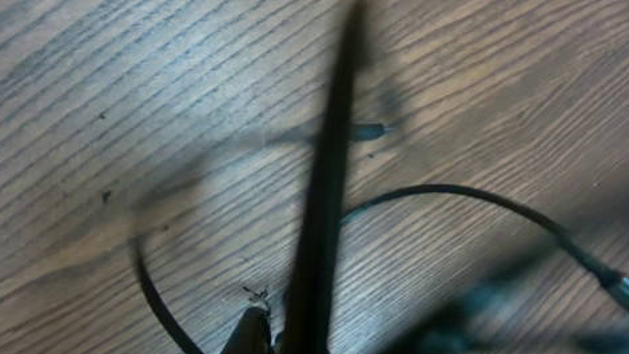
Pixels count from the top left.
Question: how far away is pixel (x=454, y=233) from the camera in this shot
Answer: approximately 25.8 cm

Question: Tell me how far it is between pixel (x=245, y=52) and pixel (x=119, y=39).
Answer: approximately 5.9 cm

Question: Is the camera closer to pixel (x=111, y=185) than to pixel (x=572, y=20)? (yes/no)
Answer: yes

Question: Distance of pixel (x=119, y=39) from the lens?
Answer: approximately 19.3 cm

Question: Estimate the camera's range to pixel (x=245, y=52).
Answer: approximately 21.2 cm

